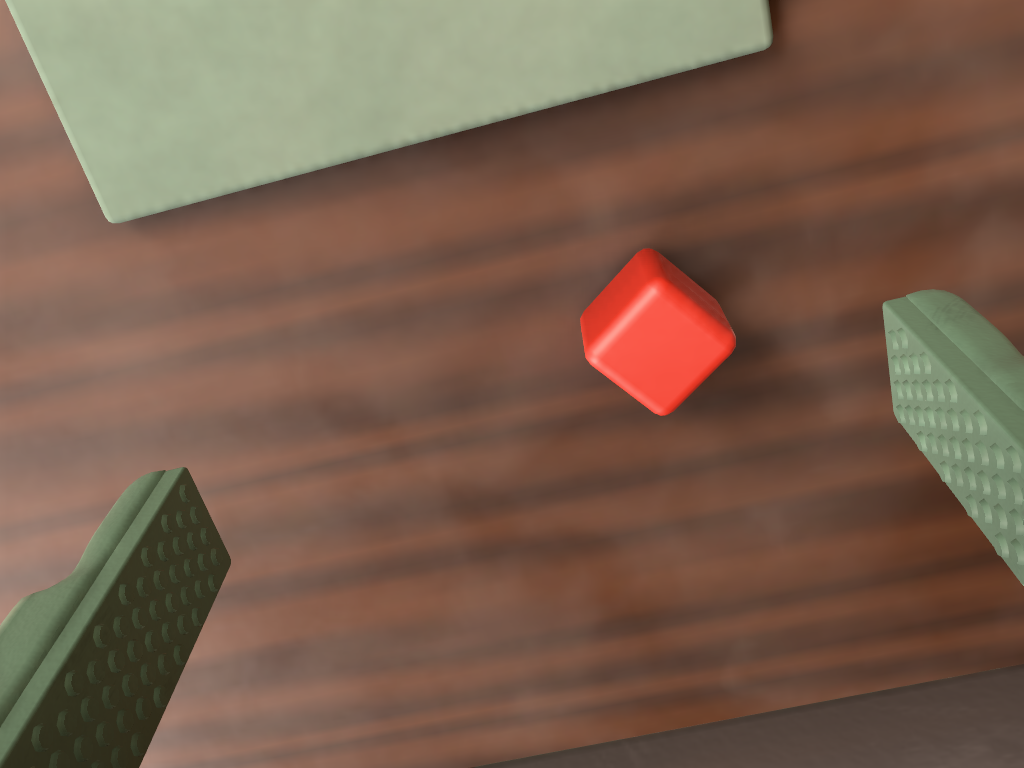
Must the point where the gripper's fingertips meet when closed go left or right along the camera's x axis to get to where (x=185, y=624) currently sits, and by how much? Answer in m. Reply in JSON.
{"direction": "left", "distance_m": 0.052}

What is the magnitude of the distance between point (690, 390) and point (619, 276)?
0.089ft

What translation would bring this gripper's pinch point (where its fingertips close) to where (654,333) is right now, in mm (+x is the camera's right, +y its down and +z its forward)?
(23, -18, 25)

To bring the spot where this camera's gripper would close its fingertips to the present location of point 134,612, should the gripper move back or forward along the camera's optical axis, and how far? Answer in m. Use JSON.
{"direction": "back", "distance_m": 0.023}

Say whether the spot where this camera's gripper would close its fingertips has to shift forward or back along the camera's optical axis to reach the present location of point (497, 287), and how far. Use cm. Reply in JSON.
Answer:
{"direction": "forward", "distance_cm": 4.4}

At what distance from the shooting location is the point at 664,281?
0.174 metres

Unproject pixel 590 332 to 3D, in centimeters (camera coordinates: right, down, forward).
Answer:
(1.5, -1.0, 18.4)

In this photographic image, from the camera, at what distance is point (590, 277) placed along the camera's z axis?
19.6cm

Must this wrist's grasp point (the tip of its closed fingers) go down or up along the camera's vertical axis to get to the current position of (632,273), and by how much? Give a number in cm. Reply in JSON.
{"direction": "up", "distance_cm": 3.0}

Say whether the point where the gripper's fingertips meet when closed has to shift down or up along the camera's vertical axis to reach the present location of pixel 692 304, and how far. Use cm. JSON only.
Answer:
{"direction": "up", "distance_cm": 2.3}

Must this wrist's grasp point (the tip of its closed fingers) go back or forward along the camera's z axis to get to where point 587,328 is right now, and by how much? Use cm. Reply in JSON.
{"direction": "forward", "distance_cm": 3.5}

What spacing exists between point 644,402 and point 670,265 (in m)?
0.028

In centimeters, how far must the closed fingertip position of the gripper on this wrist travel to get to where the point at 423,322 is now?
5.7

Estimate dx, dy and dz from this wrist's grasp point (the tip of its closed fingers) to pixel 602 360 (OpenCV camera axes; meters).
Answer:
(0.013, -0.013, 0.027)

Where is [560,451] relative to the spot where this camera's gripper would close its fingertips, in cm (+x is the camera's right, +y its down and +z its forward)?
(0.7, 0.6, 6.1)

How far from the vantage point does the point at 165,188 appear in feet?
0.597

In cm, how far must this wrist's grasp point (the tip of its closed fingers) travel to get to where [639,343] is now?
3.6

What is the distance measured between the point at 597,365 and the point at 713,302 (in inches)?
1.12

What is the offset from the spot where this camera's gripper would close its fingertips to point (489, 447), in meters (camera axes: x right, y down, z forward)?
(-0.009, 0.005, 0.061)

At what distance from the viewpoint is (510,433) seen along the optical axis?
212mm
